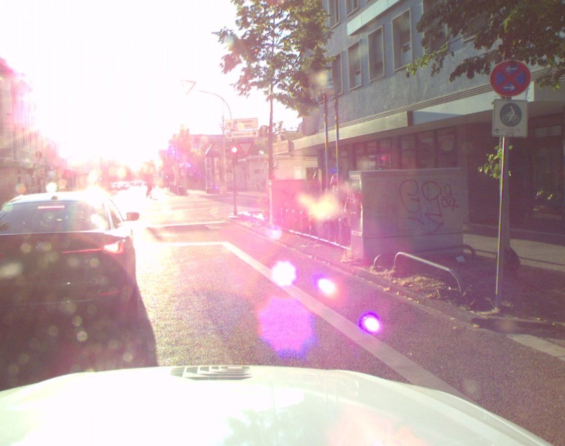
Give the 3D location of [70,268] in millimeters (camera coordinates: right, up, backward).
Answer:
(-2091, -445, -4547)

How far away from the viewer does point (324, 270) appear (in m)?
8.66

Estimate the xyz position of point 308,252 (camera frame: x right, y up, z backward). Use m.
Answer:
(0.45, -0.59, -10.64)

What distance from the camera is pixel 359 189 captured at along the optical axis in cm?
925

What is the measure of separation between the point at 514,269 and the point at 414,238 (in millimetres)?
2393

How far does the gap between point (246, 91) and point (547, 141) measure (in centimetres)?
842

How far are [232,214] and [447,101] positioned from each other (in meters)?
12.4

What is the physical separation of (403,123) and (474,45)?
6.81m

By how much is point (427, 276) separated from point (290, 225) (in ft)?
27.9

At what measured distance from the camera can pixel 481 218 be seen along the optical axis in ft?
47.4

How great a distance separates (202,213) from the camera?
2347cm

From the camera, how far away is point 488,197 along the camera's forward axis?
1448 cm

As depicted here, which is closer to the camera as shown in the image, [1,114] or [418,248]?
[418,248]

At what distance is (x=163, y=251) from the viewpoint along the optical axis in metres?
10.9

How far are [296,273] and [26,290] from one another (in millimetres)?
4719

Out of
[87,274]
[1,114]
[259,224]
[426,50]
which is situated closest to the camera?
[87,274]

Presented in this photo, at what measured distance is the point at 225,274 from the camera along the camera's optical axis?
8059 millimetres

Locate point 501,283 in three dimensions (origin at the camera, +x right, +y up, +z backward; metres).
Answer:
(2.73, -0.74, -6.94)

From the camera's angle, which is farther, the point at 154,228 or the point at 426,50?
the point at 154,228

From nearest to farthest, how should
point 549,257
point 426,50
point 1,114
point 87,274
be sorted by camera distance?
point 87,274, point 426,50, point 549,257, point 1,114

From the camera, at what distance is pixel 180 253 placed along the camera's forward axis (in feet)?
34.4

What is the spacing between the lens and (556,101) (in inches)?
407

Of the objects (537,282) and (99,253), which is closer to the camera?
(99,253)
